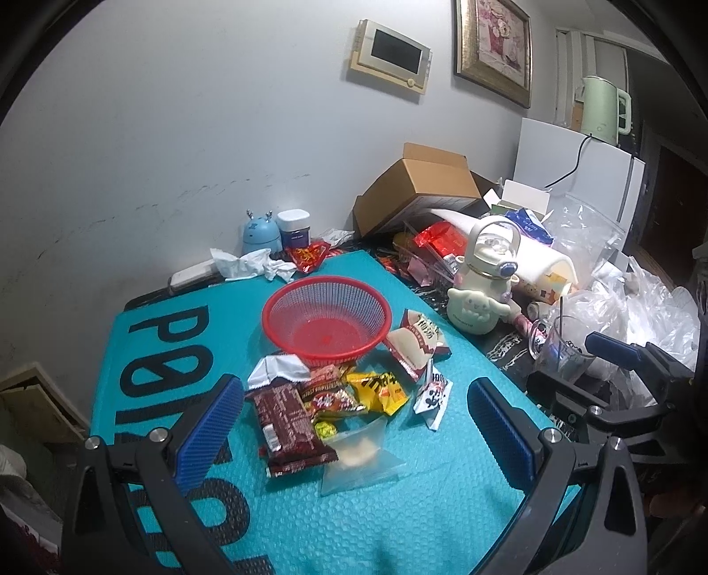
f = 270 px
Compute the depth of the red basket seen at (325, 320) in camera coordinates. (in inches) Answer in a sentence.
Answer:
Relative to the camera, the red basket seen at (325, 320) sits at a depth of 17.5 in.
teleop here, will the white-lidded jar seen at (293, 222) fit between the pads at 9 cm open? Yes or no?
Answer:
yes
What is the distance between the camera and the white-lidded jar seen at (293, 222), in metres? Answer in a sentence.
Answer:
The camera is separated from the white-lidded jar seen at (293, 222) by 0.563 m.
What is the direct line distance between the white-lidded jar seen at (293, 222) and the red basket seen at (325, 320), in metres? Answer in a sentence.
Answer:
In the real scene, the white-lidded jar seen at (293, 222) and the red basket seen at (325, 320) are separated by 0.248 m, point to point.
